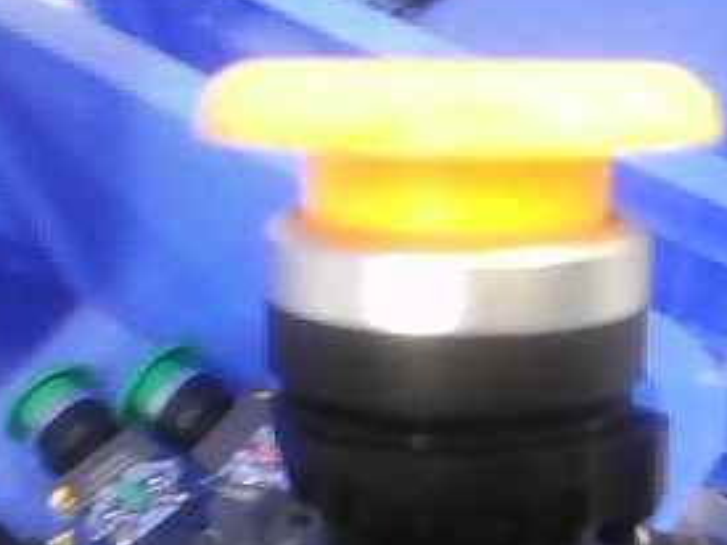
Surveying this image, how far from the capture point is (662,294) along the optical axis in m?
0.38

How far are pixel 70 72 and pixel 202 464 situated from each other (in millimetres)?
139

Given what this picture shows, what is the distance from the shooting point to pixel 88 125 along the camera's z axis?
1.348ft

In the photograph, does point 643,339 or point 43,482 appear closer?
point 643,339

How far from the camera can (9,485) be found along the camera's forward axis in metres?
0.48

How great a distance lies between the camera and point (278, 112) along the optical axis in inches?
3.57

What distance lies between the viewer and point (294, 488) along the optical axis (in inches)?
4.08

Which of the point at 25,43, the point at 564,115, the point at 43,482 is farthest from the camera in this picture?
the point at 43,482

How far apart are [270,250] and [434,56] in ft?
0.93

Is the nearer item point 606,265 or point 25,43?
point 606,265

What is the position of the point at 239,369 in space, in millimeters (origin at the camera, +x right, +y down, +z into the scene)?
(-45, 35, 470)

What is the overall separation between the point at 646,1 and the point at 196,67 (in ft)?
0.83

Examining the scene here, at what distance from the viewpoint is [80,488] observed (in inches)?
17.58

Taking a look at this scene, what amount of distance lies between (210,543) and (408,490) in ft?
0.07

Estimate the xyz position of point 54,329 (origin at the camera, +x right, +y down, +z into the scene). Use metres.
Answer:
(-0.122, 0.023, 0.521)

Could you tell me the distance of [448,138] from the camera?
89mm

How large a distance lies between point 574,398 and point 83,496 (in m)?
0.37

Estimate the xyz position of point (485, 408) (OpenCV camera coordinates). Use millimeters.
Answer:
(9, 10, 95)

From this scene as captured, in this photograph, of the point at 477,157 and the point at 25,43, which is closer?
the point at 477,157

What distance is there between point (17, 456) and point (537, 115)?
43.0cm

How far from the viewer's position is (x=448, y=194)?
9.4cm

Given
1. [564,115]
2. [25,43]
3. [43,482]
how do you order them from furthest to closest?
1. [43,482]
2. [25,43]
3. [564,115]

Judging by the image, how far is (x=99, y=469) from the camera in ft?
1.47
